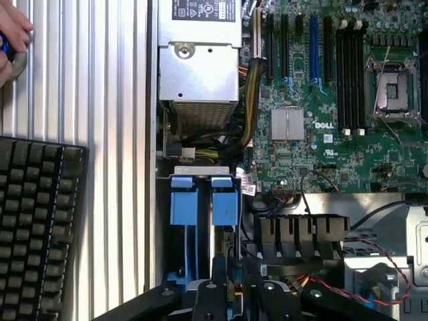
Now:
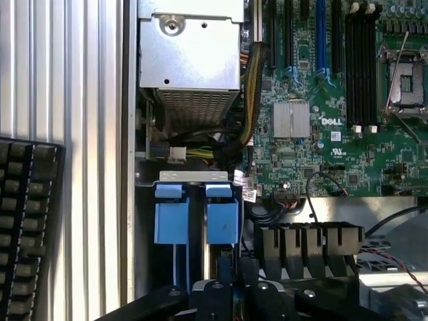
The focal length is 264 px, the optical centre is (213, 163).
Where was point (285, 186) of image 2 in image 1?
[282, 183]
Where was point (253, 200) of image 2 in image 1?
[253, 194]
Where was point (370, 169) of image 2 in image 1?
[360, 168]
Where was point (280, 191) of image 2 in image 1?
[278, 187]
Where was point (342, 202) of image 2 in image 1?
[335, 198]
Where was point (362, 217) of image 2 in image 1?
[352, 211]
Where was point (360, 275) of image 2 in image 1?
[346, 259]
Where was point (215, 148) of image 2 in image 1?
[219, 149]
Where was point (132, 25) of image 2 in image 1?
[154, 51]
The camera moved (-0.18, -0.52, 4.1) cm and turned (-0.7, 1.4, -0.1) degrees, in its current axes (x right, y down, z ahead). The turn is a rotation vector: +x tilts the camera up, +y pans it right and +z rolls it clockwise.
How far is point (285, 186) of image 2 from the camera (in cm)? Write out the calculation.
Match in image 1: (282, 183)
Lens distortion: small
Without the rotation = (282, 183) rotated by (0.7, -1.4, 0.1) degrees = (275, 180)
Parallax in x = 275 - 285 = -10 px
Pixels from centre = 275 - 213 = 62 px
Depth = (focal length * move right - pixels from centre * move ahead) / parallax = (264 * (-0.18) - 62 * 4.1) / (-10) = (-47.52 - 254.2) / (-10) = -301.72 / (-10) = 30.2 cm
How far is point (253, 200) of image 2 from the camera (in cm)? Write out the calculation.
Match in image 1: (253, 194)
Lens distortion: small
Without the rotation = (253, 194) rotated by (0.7, -1.4, 0.1) degrees = (246, 191)
Parallax in y = 191 - 200 = -9 px, too small to triangulate
Depth ~ 25.3 cm
